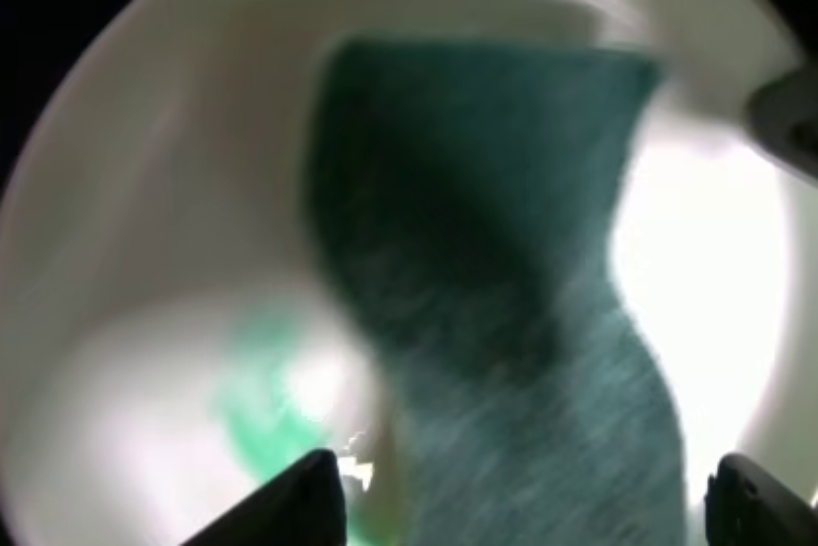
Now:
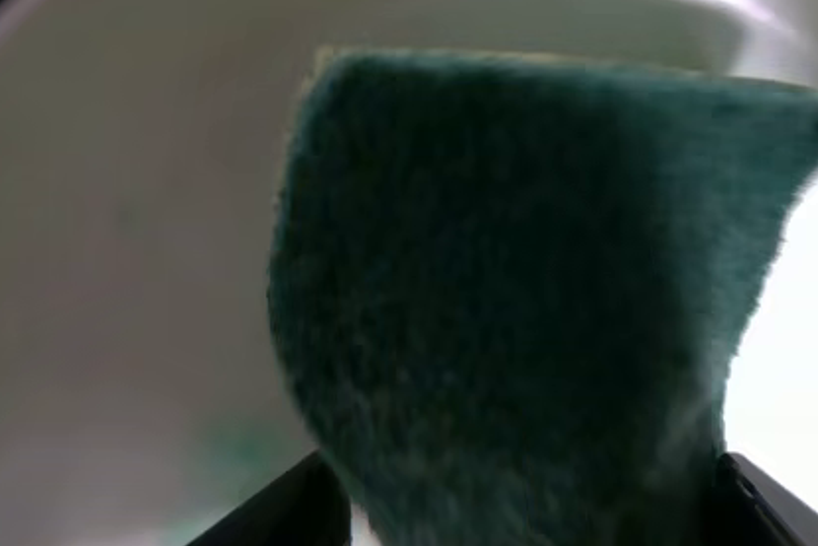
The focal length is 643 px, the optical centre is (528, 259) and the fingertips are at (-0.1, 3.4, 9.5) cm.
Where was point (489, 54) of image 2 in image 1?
[437, 34]
